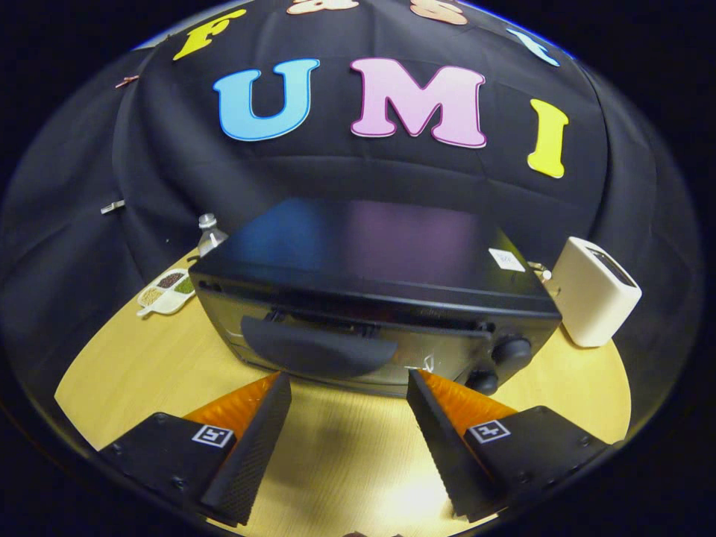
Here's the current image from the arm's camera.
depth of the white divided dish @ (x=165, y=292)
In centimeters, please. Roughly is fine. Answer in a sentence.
The camera is separated from the white divided dish @ (x=165, y=292) by 42 cm.

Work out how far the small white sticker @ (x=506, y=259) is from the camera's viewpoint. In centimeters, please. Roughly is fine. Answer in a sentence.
From the viewpoint of this photo, the small white sticker @ (x=506, y=259) is 21 cm away.

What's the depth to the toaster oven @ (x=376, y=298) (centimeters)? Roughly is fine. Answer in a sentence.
The toaster oven @ (x=376, y=298) appears at a camera distance of 16 cm.

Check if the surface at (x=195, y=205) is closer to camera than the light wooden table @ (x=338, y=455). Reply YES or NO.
NO

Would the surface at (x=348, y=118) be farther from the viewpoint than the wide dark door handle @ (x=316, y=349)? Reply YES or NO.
YES

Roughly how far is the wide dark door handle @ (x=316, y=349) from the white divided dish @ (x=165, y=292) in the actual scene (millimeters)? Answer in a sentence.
The segment joining the wide dark door handle @ (x=316, y=349) and the white divided dish @ (x=165, y=292) has a length of 476 mm.

